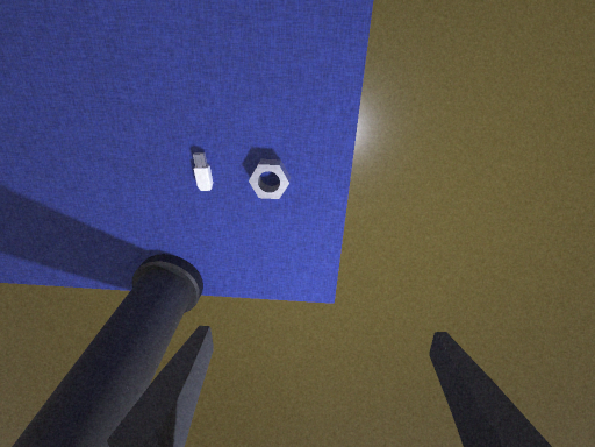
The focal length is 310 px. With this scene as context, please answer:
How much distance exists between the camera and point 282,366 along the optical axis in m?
1.476

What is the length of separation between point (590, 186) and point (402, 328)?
819 mm

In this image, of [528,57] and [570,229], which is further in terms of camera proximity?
[570,229]

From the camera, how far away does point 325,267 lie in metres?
0.414

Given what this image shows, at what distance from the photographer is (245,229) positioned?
39.2cm

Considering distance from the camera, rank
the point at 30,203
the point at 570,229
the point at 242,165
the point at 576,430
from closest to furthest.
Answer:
the point at 242,165 → the point at 30,203 → the point at 570,229 → the point at 576,430

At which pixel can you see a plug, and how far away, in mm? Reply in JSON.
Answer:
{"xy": [202, 171], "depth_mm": 346}

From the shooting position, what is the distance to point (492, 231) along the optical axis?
1.102 m

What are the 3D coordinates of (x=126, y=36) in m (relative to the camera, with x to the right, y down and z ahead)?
(-0.163, -0.177, 0.299)

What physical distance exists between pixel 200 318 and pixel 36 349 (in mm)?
855

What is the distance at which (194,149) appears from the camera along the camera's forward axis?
1.139 feet

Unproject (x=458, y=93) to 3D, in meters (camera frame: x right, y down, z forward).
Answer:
(0.461, -0.371, 0.902)

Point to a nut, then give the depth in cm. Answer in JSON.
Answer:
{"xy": [264, 187], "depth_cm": 35.3}

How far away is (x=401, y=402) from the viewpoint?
1.565 m

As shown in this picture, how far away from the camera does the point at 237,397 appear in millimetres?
1602

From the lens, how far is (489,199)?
1.048 metres

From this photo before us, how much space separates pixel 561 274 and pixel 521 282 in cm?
14.1

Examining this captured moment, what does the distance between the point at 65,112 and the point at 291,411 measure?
5.629 ft

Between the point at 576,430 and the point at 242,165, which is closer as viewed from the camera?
the point at 242,165
